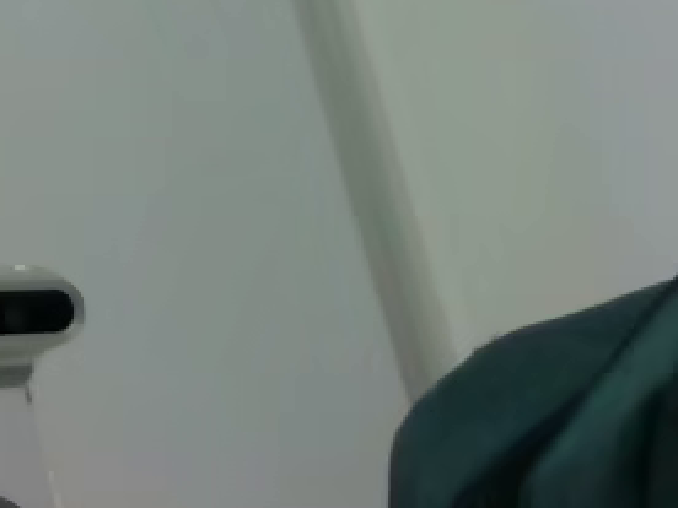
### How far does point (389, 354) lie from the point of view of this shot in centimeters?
I'd estimate 154 cm.

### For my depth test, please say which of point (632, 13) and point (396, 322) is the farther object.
Farther: point (396, 322)

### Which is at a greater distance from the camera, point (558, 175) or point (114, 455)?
point (114, 455)

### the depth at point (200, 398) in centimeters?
The camera is 152 cm from point (200, 398).

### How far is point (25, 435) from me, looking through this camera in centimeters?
Close to 151 cm.

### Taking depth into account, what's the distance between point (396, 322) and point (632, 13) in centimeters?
I'd say 61 cm.

